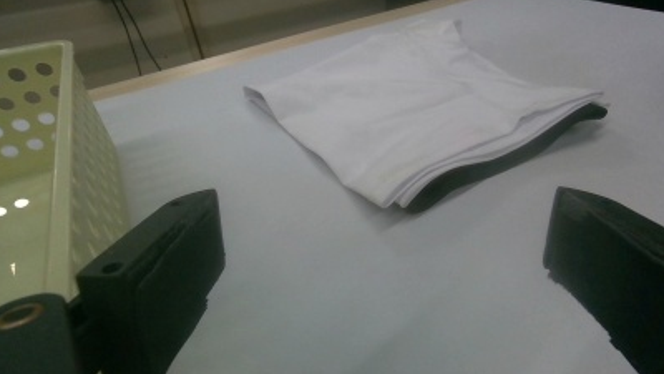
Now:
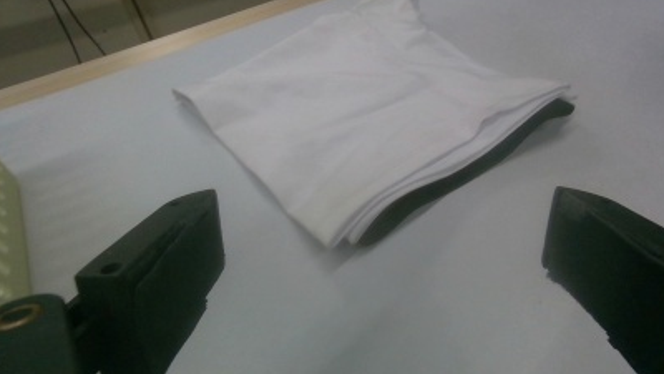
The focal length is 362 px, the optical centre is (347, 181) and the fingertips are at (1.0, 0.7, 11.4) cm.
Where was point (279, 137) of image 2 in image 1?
[337, 127]
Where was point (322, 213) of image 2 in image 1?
[375, 183]
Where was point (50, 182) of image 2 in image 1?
[141, 153]
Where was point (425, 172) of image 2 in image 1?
[469, 154]
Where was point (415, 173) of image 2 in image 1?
[459, 154]
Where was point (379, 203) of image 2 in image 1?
[428, 174]
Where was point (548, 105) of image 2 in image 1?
[582, 108]
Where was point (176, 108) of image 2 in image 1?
[245, 103]
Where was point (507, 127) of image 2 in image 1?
[543, 124]
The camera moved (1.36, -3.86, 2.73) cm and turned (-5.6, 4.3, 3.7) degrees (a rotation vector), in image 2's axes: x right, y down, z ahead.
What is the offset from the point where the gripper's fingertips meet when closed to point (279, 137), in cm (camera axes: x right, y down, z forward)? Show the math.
Match in image 1: (337, 127)
Lens distortion: small
With the camera's turn undone = (337, 127) rotated by (5.6, -4.3, -3.7) degrees = (305, 91)
Disparity in y = 91 − 137 = -46 px
Pixels from centre = 91 − 181 = -90 px
Depth = (focal length × move down − pixels from centre × move ahead) ÷ disparity = (362 × (-3.86) − (-90) × 2.73) ÷ (-46) = (-1397.32 − (-245.7)) ÷ (-46) = -1151.62 ÷ (-46) = 25.0 cm
Right of the camera = (x − centre x) × depth ÷ focal length = (279 − 347) × 25.0 ÷ 362 = -4.7 cm
Down from the camera = (y − centre y) × depth ÷ focal length = (137 − 181) × 25.0 ÷ 362 = -3.0 cm
From the fingertips = (right, down, depth) − fingertips = (-4.7, -3.0, 25.0) − (1.0, 0.7, 11.4) = (-5.7, -3.7, 13.6) cm
Between the fingers? no
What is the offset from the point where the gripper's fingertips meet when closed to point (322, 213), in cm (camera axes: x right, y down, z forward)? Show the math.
Match in image 1: (375, 183)
Lens distortion: small
With the camera's turn undone = (375, 183) rotated by (5.6, -4.3, -3.7) degrees = (347, 147)
Disparity in y = 147 − 213 = -66 px
Pixels from centre = 147 − 181 = -34 px
Depth = (focal length × move down − pixels from centre × move ahead) ÷ disparity = (362 × (-3.86) − (-34) × 2.73) ÷ (-66) = (-1397.32 − (-92.82)) ÷ (-66) = -1304.5 ÷ (-66) = 19.8 cm
Right of the camera = (x − centre x) × depth ÷ focal length = (322 − 347) × 19.8 ÷ 362 = -1.4 cm
Down from the camera = (y − centre y) × depth ÷ focal length = (213 − 181) × 19.8 ÷ 362 = 1.8 cm
From the fingertips = (right, down, depth) − fingertips = (-1.4, 1.8, 19.8) − (1.0, 0.7, 11.4) = (-2.4, 1.1, 8.4) cm
Between the fingers? no
